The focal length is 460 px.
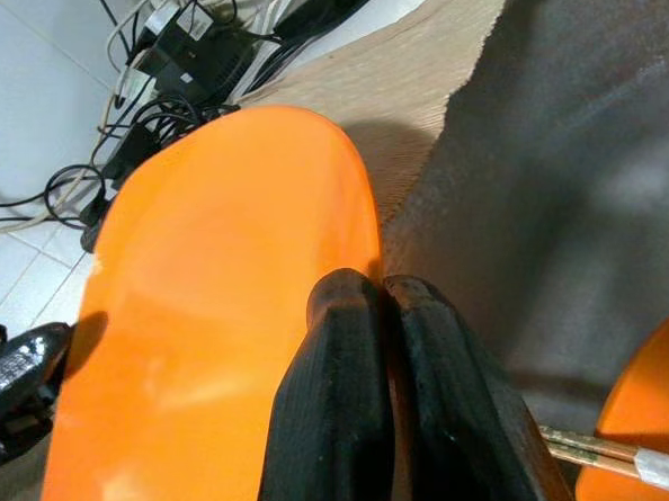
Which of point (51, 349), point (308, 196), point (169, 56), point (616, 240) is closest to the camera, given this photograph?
point (308, 196)

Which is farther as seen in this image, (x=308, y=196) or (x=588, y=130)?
(x=588, y=130)

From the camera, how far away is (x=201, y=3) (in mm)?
608

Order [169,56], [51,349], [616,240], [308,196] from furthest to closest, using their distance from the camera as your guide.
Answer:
[169,56] > [616,240] > [51,349] > [308,196]

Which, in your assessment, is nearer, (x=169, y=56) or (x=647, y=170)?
(x=647, y=170)

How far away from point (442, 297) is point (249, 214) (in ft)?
0.366

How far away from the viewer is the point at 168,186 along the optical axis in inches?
9.14

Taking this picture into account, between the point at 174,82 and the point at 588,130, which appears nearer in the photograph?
the point at 588,130

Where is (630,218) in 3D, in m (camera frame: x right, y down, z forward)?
(0.192, -0.021, 0.288)

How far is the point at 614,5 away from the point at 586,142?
0.078m

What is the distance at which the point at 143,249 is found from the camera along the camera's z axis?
25.5cm

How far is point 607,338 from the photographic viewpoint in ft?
0.875

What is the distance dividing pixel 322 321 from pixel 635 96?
0.287 metres

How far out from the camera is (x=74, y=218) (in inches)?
29.05

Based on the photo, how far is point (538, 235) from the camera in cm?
29.4

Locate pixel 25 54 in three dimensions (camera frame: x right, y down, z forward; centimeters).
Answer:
(-46.7, -29.6, 68.6)

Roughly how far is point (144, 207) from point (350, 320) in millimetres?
211

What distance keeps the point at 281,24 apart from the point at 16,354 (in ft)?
1.362

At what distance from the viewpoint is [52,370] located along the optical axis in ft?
0.817

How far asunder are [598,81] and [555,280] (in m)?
0.124

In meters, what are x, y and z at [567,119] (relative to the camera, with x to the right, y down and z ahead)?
(0.144, -0.081, 0.276)

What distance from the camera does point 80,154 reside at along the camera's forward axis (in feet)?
2.426

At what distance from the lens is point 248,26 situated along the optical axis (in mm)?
612
